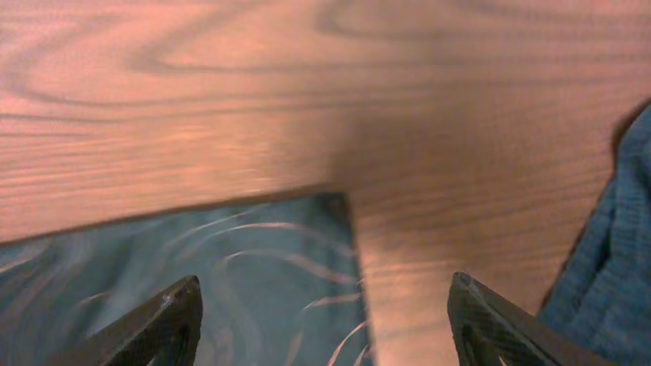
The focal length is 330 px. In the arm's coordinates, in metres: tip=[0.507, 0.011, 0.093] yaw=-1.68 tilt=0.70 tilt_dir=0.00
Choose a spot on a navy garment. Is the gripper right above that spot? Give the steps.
Navy garment: at (597, 308)
Where the gripper would land: (338, 287)
Error right in the picture ≈ 0.135 m
Error up in the picture ≈ -0.009 m
Picture right, in the arm's axes = (cos(yaw), sin(yaw)) = (cos(-1.68), sin(-1.68)) = (-0.109, -0.994)
Picture up, in the arm's axes = (-sin(yaw), cos(yaw)) = (0.994, -0.109)
Move = error right * picture right + error up * picture up = 0.135 * (-0.109, -0.994) + (-0.009) * (0.994, -0.109) = (-0.024, -0.133) m
Goal = tip + move = (0.507, 0.011) + (-0.024, -0.133) = (0.483, -0.122) m
Distance to move = sqrt((-0.024)^2 + (-0.133)^2) = 0.135 m
Lined up (within 0.02 m)? 0.135 >= 0.02, so no
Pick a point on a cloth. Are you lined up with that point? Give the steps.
Cloth: at (268, 253)
Where the gripper would land: (338, 287)
Error right in the picture ≈ -0.042 m
Error up in the picture ≈ 0.019 m
Picture right, in the arm's axes = (cos(yaw), sin(yaw)) = (cos(-1.68), sin(-1.68)) = (-0.109, -0.994)
Picture up, in the arm's axes = (-sin(yaw), cos(yaw)) = (0.994, -0.109)
Move = error right * picture right + error up * picture up = -0.042 * (-0.109, -0.994) + 0.019 * (0.994, -0.109) = (0.023, 0.040) m
Goal = tip + move = (0.507, 0.011) + (0.023, 0.040) = (0.530, 0.051) m
Distance to move = sqrt(0.023^2 + 0.040^2) = 0.046 m
Lined up (within 0.02 m)? 0.046 >= 0.02, so no
